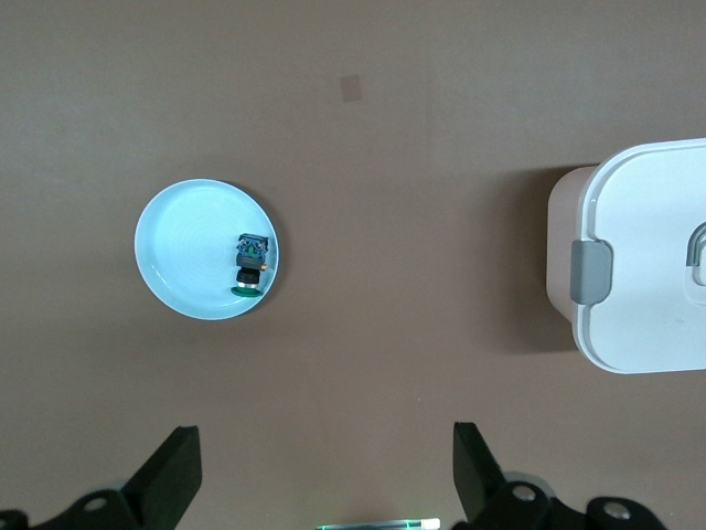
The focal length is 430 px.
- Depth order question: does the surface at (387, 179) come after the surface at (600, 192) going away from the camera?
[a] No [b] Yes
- [b]
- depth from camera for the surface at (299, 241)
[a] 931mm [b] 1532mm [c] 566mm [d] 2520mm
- [c]
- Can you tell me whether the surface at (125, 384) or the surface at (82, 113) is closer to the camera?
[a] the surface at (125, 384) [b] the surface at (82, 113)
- [b]
